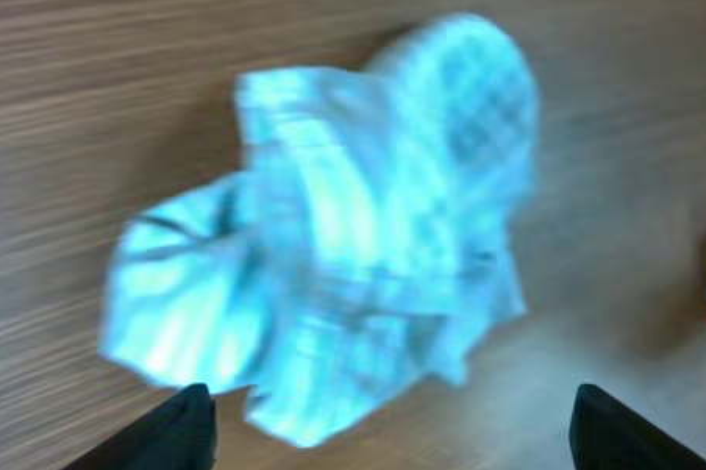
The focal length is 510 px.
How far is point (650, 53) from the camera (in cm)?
28.0
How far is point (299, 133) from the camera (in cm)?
15.3
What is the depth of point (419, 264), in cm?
17.0
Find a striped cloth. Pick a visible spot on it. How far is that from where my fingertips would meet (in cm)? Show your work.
Where the fingertips would meet: pixel (393, 408), depth ~ 9.5 cm
Striped cloth: pixel (314, 283), depth ~ 16.1 cm
Forward = object depth - fingertip depth = 16.1 - 9.5 = 6.6 cm
Right of the fingertips ~ -2.6 cm
Down from the fingertips ~ -1.6 cm
Straight-line distance = sqrt(forward**2 + right**2 + down**2) = sqrt(6.6**2 + (-2.6)**2 + (-1.6)**2) = 7.3 cm
